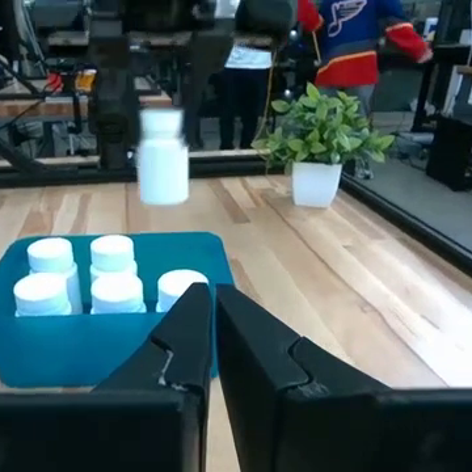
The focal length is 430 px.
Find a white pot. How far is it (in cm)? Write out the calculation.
Position in the image: (315, 176)
Opposite edges: (292, 183), (337, 186)
Size in the image = sqrt((337 - 292)^2 + (186 - 183)^2) = 45 px
Real size ≈ 6.2 cm
Depth = focal length * real size / size in the image = 430 * 6.2 / 45 = 59.2 cm
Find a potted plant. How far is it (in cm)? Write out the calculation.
Position in the image: (323, 137)
Opposite edges: (285, 167), (359, 106)
Size in the image = sqrt((359 - 285)^2 + (167 - 106)^2) = 96 px
Real size ≈ 12.7 cm
Depth = focal length * real size / size in the image = 430 * 12.7 / 96 = 56.9 cm
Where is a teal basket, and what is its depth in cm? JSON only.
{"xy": [49, 352], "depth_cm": 28.6}
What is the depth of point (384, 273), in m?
0.452
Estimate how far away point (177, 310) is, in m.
0.088
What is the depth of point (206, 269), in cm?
39.8
